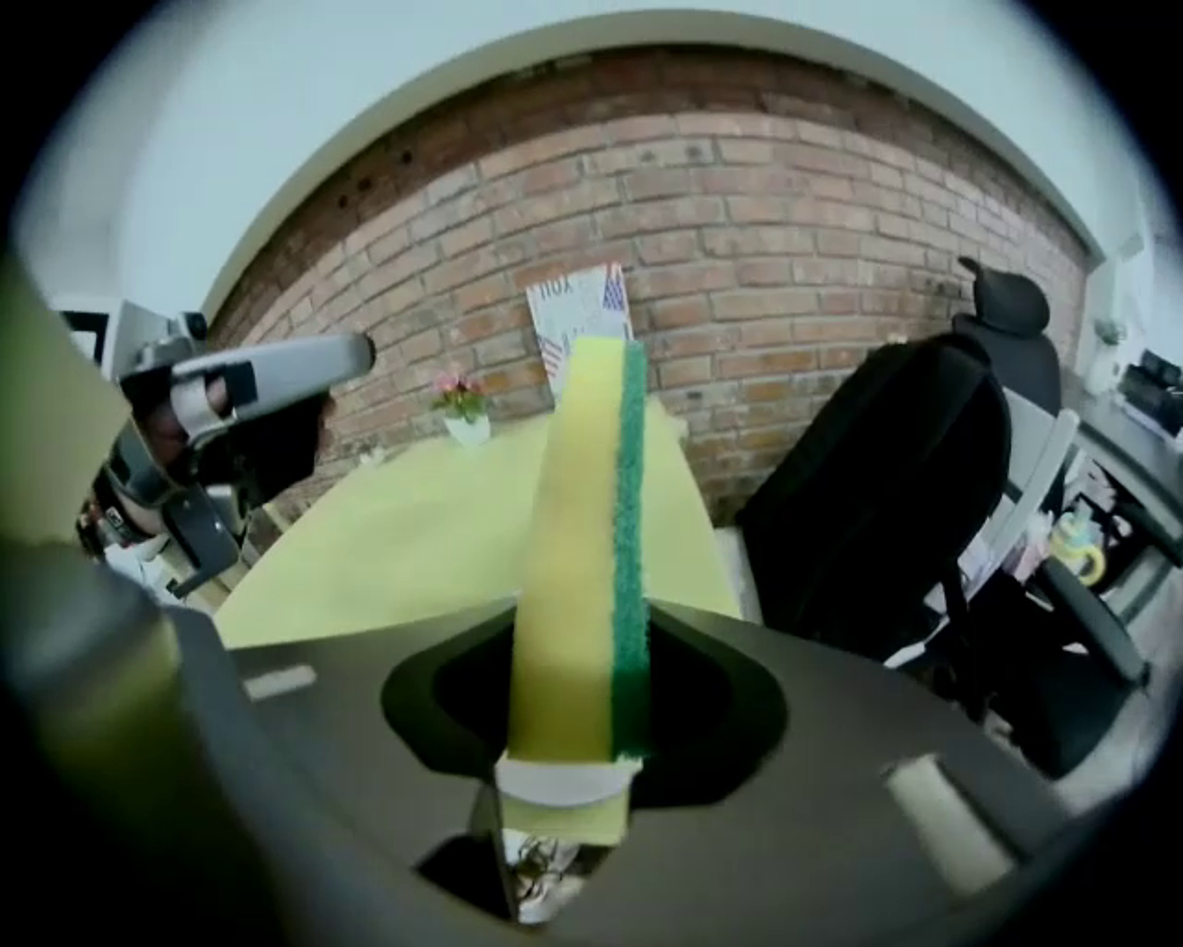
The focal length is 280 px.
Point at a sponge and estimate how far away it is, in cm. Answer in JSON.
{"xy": [581, 629], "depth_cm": 7.5}
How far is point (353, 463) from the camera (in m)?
0.735
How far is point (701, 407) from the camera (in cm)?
57.9
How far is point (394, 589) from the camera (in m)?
0.252
